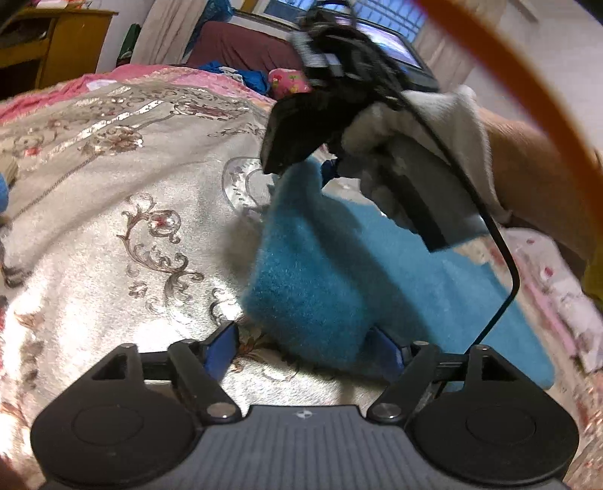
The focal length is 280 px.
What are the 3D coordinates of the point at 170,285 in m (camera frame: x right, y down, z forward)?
(-0.084, 0.015, 0.163)

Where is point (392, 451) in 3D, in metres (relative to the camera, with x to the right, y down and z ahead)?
(0.018, 0.039, 0.046)

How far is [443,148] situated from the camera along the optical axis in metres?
0.12

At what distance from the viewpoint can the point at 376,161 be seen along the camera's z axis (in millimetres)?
162

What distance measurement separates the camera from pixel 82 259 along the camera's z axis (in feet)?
0.47

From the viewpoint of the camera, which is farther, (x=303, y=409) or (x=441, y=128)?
(x=441, y=128)

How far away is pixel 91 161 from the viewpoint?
223 mm

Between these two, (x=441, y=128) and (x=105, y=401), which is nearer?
(x=105, y=401)

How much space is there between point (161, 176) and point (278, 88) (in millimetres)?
1568

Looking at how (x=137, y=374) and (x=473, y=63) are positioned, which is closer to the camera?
(x=137, y=374)

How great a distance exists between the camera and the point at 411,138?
0.451 ft

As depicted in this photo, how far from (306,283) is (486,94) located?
2.56 metres

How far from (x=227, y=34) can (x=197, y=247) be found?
2182 mm

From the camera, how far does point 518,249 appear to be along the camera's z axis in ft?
2.80

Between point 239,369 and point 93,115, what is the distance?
0.44 metres

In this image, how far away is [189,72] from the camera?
2.802 feet

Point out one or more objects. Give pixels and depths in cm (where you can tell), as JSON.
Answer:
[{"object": "silver patterned bedspread", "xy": [113, 211], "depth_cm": 18.4}, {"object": "black cable", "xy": [513, 269]}, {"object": "small blue knitted sweater", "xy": [339, 271]}, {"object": "wooden cabinet", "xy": [57, 42]}]

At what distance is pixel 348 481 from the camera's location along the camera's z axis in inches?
1.53
